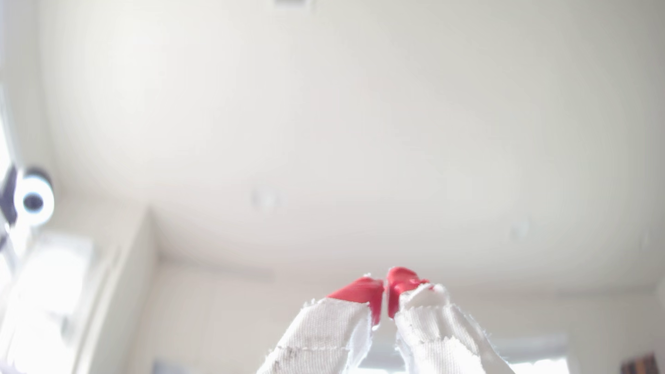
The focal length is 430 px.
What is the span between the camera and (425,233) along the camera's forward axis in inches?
65.42

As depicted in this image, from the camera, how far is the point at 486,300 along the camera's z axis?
1.810 m

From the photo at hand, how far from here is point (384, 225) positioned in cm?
164.9
